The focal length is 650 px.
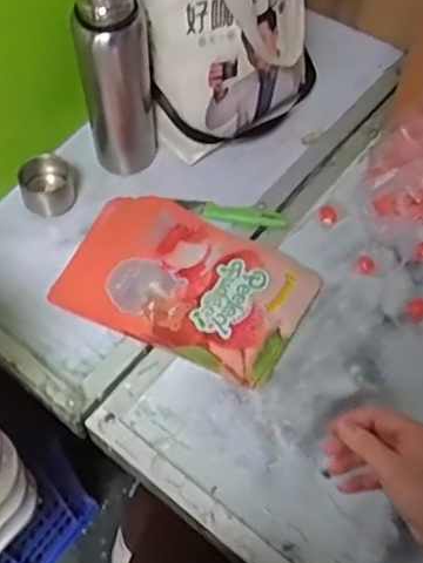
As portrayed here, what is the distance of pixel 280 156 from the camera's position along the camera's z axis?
0.848 metres

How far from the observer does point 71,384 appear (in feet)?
2.249

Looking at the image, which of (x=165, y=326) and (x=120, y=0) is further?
(x=165, y=326)

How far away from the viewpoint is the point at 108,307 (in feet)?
2.348

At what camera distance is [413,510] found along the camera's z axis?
50.7 cm

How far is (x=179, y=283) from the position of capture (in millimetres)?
721

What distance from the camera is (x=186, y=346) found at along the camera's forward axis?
2.218 ft

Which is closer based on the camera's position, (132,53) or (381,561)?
(381,561)

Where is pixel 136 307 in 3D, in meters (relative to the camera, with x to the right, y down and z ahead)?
(-0.082, 0.029, 0.711)

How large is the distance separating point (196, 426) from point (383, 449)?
0.199 meters

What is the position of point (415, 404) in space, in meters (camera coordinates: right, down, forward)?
(0.210, 0.127, 0.682)

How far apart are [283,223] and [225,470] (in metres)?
0.298

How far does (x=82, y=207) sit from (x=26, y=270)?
0.111 m

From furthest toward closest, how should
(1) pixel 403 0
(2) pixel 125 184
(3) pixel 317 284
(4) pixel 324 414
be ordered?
(1) pixel 403 0 → (2) pixel 125 184 → (3) pixel 317 284 → (4) pixel 324 414

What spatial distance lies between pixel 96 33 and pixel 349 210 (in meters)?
0.349

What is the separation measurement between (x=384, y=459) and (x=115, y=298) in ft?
1.094

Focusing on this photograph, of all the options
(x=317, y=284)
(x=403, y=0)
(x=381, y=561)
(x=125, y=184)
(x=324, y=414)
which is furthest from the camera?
(x=403, y=0)

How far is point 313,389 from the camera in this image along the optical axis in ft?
2.199

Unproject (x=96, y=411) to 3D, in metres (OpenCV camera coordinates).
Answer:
(-0.118, 0.133, 0.667)

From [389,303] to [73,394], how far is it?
14.17 inches

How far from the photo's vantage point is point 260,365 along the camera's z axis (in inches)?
26.22

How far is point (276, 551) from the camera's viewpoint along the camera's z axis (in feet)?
1.958

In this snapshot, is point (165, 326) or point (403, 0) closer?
point (165, 326)
